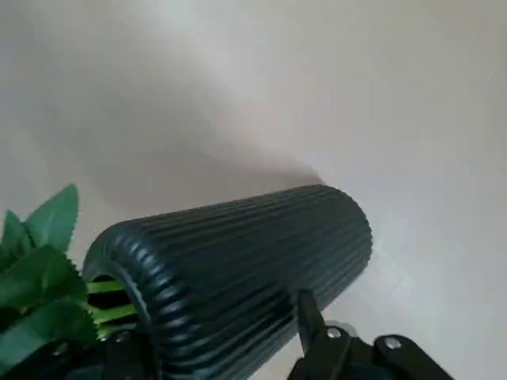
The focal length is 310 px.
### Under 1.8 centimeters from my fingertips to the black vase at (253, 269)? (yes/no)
no

